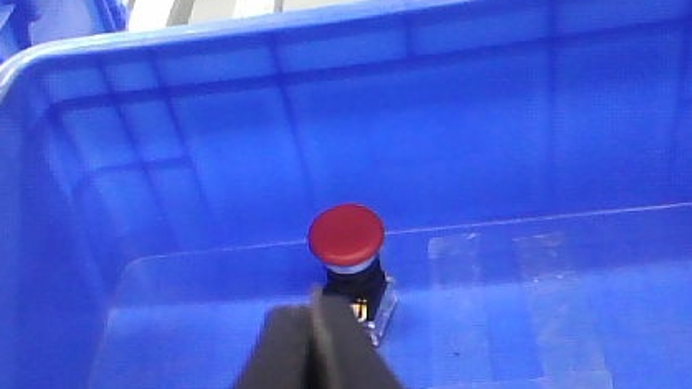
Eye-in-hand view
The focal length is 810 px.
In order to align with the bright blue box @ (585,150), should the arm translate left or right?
right

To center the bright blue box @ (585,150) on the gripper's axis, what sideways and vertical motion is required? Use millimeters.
right 154 mm / down 91 mm

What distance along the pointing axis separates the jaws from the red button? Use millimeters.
268 mm

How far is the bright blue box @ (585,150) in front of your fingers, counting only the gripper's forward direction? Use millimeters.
322 mm

